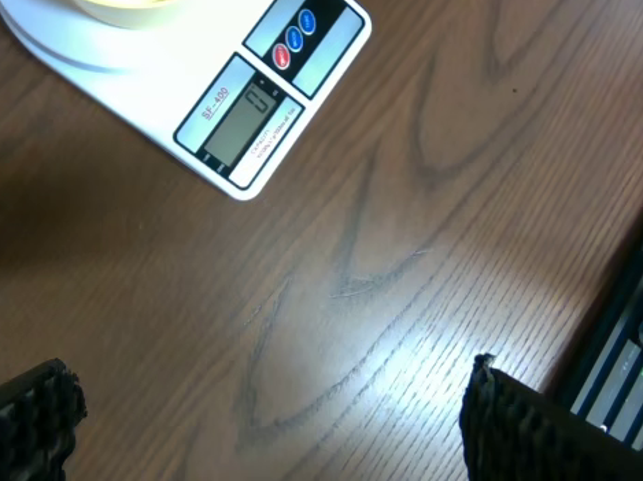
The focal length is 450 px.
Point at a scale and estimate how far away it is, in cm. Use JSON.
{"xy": [220, 78], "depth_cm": 27.1}
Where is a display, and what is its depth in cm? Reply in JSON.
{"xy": [252, 108], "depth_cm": 27.6}
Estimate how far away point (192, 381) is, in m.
0.28
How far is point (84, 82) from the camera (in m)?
0.26
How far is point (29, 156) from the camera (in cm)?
27.4
